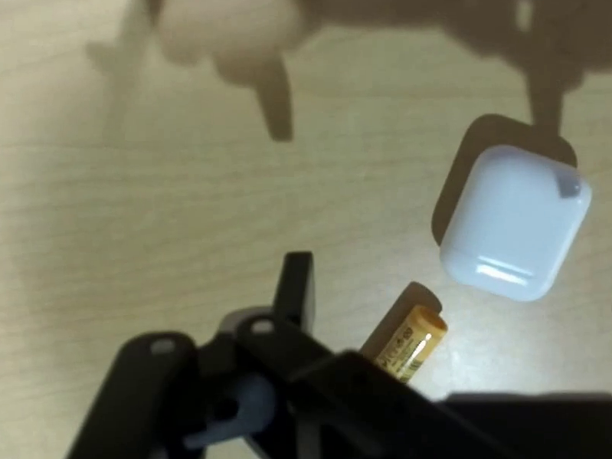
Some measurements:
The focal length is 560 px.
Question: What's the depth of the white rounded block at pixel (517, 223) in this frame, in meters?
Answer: 0.195m

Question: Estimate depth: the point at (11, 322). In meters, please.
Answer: 0.254m

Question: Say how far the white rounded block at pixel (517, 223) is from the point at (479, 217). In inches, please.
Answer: 0.5in

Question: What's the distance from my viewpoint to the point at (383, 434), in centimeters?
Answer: 8.0cm

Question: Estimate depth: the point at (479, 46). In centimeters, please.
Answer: 19.8cm

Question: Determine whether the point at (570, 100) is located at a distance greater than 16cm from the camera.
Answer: Yep

